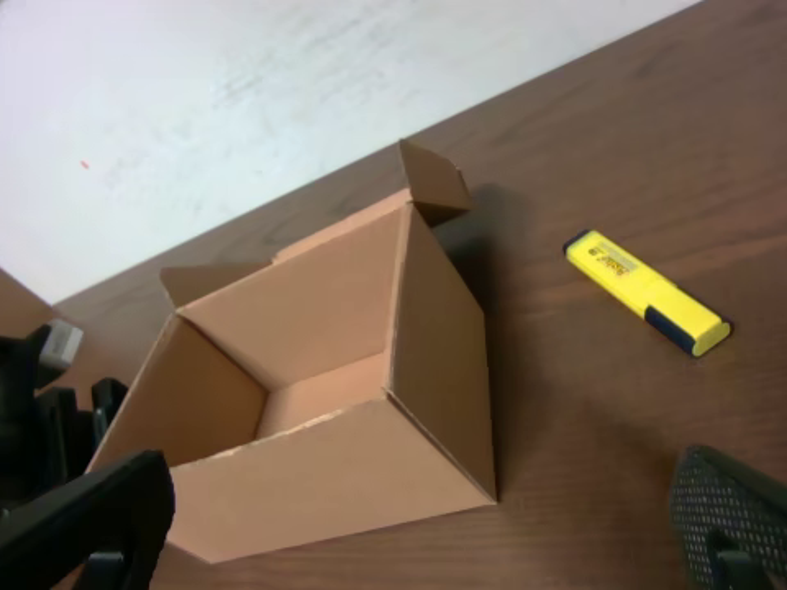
[request] Along the approach direction, how far is the yellow marker located at (687, 322) past the fingertips, in m? Leave out the unit.
[reply] 0.15
[request] Q: how far are the fingertips from the box located at (309, 400), in m? Leave out the unit.
[reply] 0.31
[request] Which way to the yellow marker located at (687, 322) from the tool tip, left or right?
[reply] right
